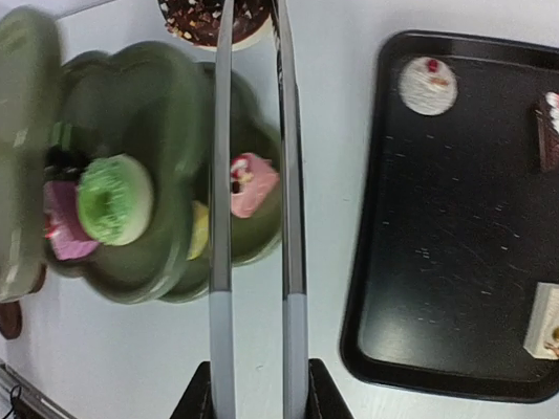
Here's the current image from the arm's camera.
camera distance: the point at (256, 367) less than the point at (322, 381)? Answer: No.
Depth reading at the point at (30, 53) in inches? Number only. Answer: 5.6
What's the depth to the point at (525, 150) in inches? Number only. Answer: 11.4
